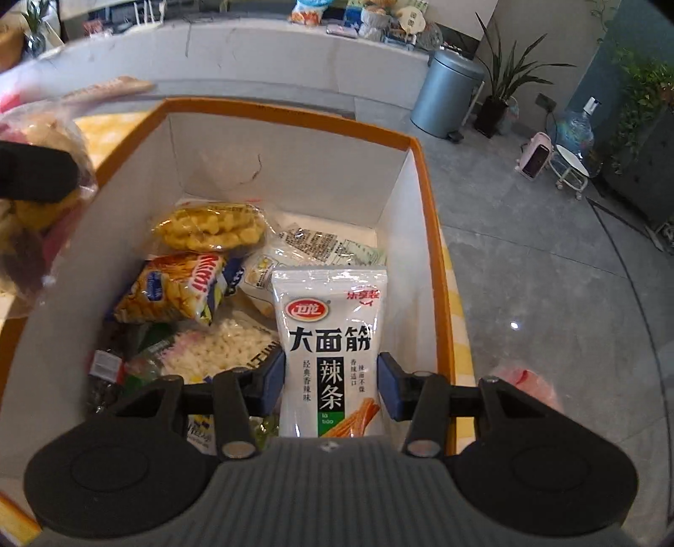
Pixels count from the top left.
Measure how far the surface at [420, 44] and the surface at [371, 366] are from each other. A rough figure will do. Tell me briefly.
Straight line: 1.68 metres.
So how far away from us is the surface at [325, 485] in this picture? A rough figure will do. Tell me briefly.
Roughly 0.05 metres from the viewpoint.
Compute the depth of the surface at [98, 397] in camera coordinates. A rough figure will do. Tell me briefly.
About 0.16 metres from the camera.
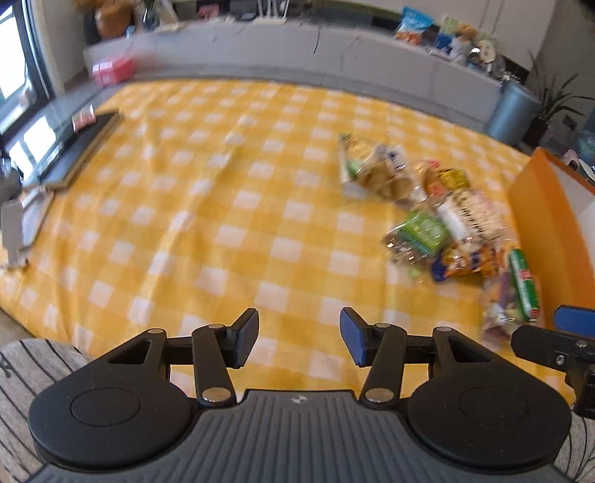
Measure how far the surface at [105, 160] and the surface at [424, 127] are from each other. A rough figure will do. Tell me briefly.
Straight line: 0.57 metres.
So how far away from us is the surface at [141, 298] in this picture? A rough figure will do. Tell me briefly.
Roughly 0.25 metres from the viewpoint.
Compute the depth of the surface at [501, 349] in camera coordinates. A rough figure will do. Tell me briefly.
About 0.24 metres from the camera.
